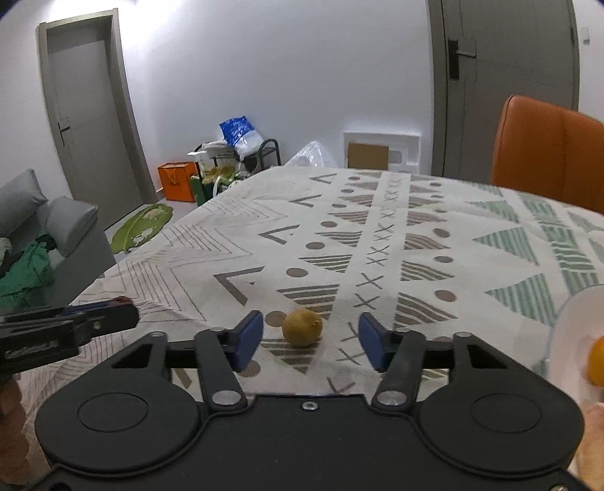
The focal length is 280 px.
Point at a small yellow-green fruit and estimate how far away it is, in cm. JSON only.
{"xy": [302, 326], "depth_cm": 18.1}
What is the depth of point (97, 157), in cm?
184.0
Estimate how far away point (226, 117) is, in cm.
185.2
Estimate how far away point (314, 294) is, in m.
0.221
